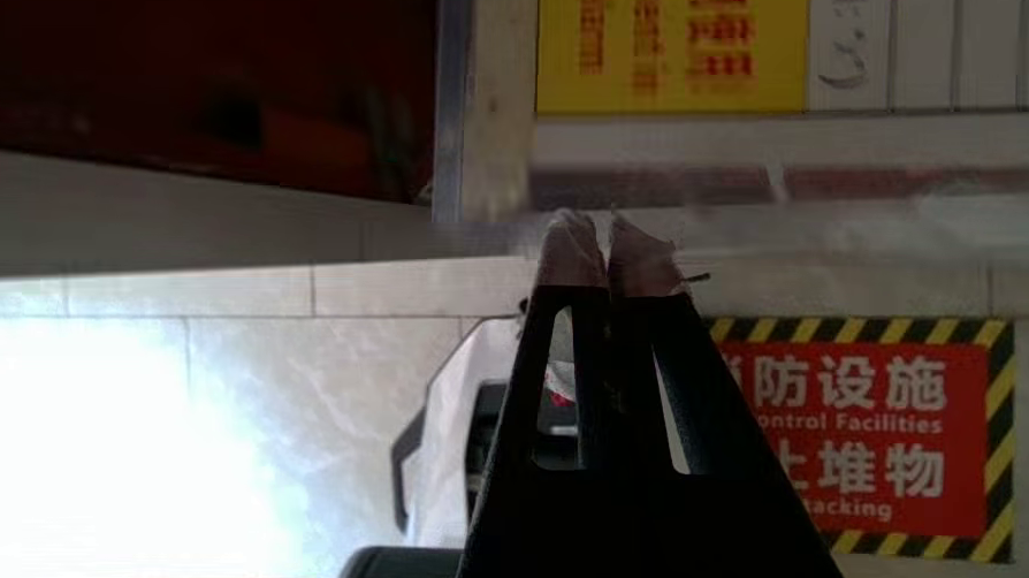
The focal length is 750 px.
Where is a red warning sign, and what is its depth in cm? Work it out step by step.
Location: (870, 442)
Edge pixels: (862, 317), (862, 553)
Span in the image = 553 - 317 = 236 px
Actual span ≈ 39.4 cm
Distance = focal length * actual span / span in the image = 750 * 39.4 / 236 = 125.2 cm
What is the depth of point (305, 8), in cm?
23.2
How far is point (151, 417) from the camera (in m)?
1.626
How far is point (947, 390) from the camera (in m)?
1.155
